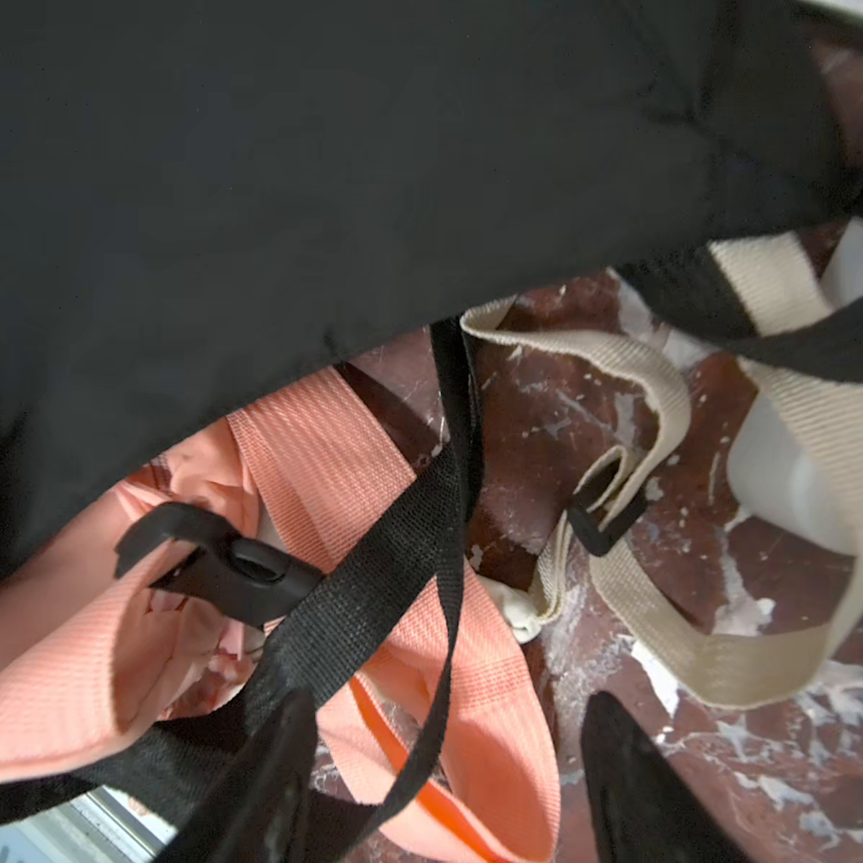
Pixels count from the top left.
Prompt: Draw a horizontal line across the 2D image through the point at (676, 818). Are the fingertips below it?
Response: No.

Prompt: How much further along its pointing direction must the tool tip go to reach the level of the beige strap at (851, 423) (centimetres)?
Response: That'd be 4.0 centimetres.

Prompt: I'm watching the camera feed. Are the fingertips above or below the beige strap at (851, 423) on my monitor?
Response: In the camera image, the fingertips are below the beige strap at (851, 423).

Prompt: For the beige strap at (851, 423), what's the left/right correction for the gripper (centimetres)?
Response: Should be 9.4 centimetres to the right.

